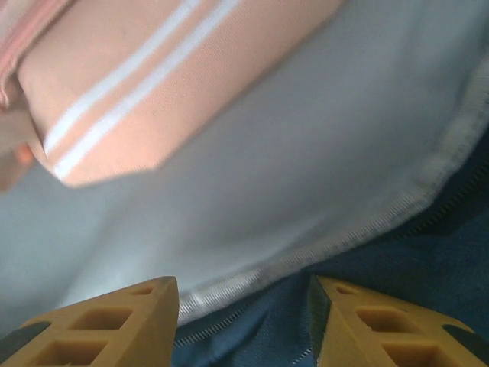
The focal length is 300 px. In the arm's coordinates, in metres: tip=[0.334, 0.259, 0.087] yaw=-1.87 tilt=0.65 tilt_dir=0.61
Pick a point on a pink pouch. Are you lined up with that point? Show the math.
Pink pouch: at (124, 78)
Going straight down, the gripper lands at: (267, 273)
Offset right in the image ≈ -0.057 m
Offset up in the image ≈ 0.072 m
Image right, in the arm's axes = (cos(yaw), sin(yaw)) = (cos(-1.87), sin(-1.87)) = (-0.295, -0.956)
Image up, in the arm's axes = (-sin(yaw), cos(yaw)) = (0.956, -0.295)
Move = offset right × image right + offset up × image up = -0.057 × (-0.295, -0.956) + 0.072 × (0.956, -0.295) = (0.086, 0.033) m
Target = tip + move = (0.334, 0.259) + (0.086, 0.033) = (0.420, 0.292) m
Distance to move = √(0.086² + 0.033²) = 0.092 m
Lined up (within 0.02 m)? 0.092 ≥ 0.02, so no
